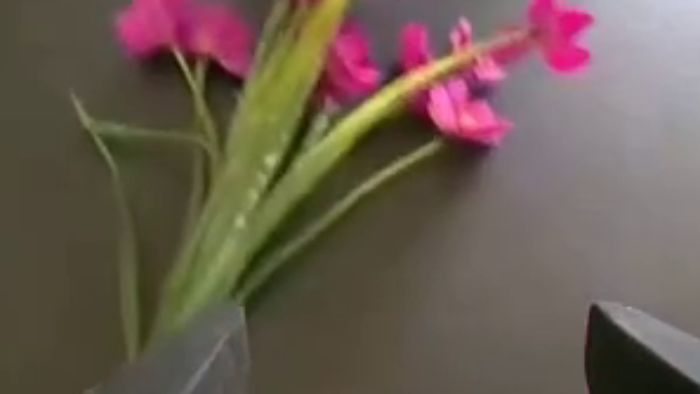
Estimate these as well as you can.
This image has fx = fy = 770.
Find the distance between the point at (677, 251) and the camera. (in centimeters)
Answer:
25.9 centimeters
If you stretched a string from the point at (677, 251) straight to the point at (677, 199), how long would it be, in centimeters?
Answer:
2.1 centimeters
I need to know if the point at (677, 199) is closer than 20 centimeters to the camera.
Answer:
no
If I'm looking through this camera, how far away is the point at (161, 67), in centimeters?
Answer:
29.0 centimeters
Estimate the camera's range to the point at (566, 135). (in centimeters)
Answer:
28.0 centimeters
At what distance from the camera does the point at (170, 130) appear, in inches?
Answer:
10.9 inches
